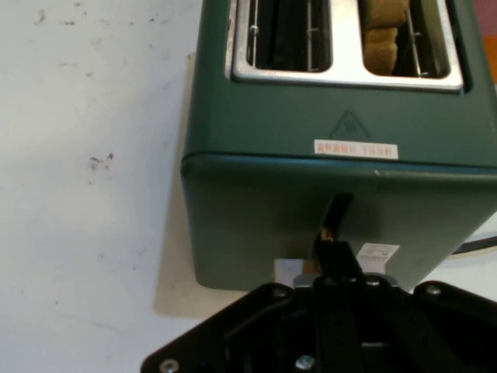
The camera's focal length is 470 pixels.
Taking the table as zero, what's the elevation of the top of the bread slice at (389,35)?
around 0.167 metres
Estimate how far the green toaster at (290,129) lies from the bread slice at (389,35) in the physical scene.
around 0.068 metres
